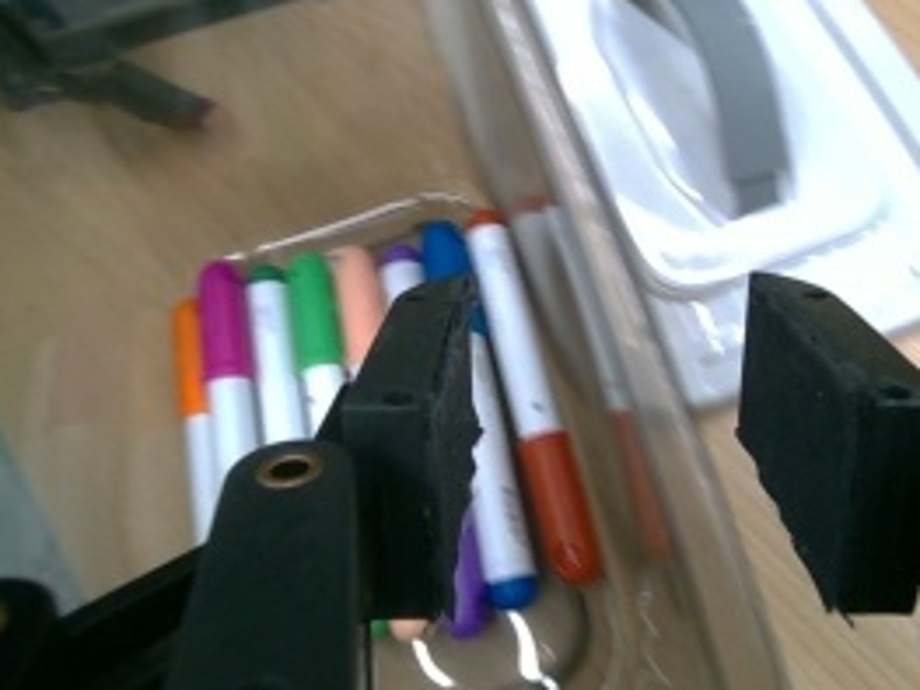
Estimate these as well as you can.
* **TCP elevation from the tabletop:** 15.8 cm
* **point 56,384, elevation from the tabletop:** 0.0 cm
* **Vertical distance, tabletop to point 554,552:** 1.7 cm
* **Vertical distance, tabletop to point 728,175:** 2.3 cm
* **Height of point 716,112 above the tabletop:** 3.7 cm
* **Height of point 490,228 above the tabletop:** 1.8 cm
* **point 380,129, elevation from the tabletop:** 0.0 cm
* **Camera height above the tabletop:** 26.4 cm
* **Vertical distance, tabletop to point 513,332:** 1.8 cm
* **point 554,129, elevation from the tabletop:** 12.6 cm
